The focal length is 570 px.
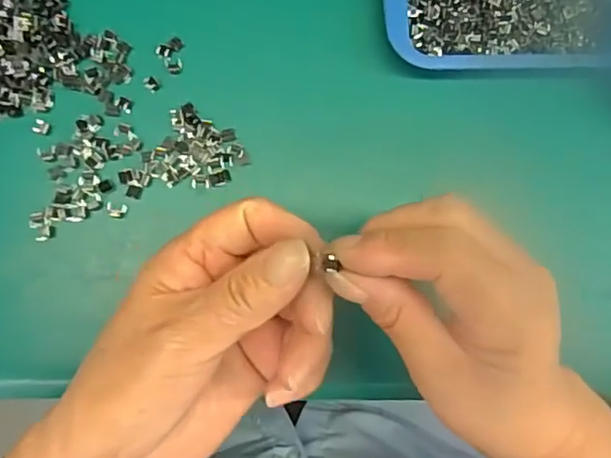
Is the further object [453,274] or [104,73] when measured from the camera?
[104,73]

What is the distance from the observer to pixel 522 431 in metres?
0.218

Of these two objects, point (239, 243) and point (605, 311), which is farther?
point (605, 311)

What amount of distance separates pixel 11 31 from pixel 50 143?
5.9 cm

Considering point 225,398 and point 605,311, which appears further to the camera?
point 605,311

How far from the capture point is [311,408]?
0.455 m

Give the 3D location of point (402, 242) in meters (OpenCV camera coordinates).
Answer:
(0.033, 0.005, 0.191)

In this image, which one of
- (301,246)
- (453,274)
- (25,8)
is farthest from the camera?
(25,8)

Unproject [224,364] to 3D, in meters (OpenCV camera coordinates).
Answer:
(-0.032, 0.055, 0.245)

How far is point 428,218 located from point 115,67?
204 mm

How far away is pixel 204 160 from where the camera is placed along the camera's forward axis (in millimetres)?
311

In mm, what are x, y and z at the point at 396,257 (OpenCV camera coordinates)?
(31, 10, 192)

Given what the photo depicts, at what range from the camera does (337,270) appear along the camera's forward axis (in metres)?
0.204

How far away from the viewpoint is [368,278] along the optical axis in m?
0.200

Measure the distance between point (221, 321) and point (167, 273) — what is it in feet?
0.111

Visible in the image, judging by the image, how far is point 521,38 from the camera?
309mm

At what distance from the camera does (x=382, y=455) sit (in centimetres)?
41.2

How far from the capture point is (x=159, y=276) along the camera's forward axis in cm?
22.8

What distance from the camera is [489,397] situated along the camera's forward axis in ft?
0.678

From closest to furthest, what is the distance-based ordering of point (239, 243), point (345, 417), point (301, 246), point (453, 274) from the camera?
point (453, 274), point (301, 246), point (239, 243), point (345, 417)

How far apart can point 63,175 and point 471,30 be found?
23.2 centimetres

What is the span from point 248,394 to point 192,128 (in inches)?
5.59
